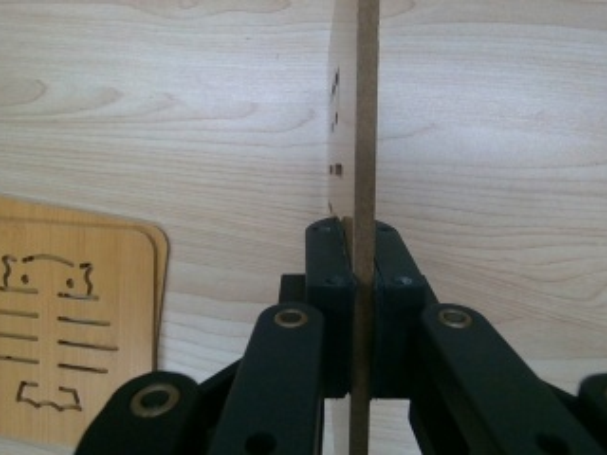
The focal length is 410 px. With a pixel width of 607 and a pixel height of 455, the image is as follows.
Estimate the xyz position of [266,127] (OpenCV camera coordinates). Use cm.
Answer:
(-2.1, -5.6, 23.2)

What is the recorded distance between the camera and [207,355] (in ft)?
0.815

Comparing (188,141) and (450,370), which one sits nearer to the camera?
(450,370)

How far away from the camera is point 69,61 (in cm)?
25.0

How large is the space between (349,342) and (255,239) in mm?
165

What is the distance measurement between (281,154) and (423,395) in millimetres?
179

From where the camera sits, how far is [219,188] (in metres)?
0.240

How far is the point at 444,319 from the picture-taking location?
0.235 ft

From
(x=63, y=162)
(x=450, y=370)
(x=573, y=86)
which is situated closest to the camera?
(x=450, y=370)

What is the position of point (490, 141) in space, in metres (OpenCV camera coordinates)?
(0.098, -0.045, 0.213)

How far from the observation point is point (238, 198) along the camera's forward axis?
238mm

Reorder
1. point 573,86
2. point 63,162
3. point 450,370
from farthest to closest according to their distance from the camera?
point 63,162
point 573,86
point 450,370

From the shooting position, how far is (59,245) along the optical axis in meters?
0.252

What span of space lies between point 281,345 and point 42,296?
0.815 feet

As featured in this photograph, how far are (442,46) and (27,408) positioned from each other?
1.081 feet

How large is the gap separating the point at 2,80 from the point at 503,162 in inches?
11.83

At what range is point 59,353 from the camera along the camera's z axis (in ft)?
0.844

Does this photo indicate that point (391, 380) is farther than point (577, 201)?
No

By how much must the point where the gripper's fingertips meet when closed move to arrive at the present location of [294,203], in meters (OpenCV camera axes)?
(-0.016, -0.020, 0.121)

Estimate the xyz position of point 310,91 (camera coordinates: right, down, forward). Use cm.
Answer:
(0.4, -7.5, 22.7)

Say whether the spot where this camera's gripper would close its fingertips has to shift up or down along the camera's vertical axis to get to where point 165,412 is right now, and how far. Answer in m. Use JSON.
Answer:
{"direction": "down", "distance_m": 0.017}

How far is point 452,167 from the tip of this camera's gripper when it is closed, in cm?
13.0

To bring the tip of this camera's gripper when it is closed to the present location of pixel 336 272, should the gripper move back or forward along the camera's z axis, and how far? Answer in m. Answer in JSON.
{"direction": "back", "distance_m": 0.030}

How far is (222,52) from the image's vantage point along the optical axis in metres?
0.234

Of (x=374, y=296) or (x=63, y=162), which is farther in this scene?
(x=63, y=162)

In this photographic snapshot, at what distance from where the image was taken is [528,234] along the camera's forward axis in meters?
0.213

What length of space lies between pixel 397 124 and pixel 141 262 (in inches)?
6.51
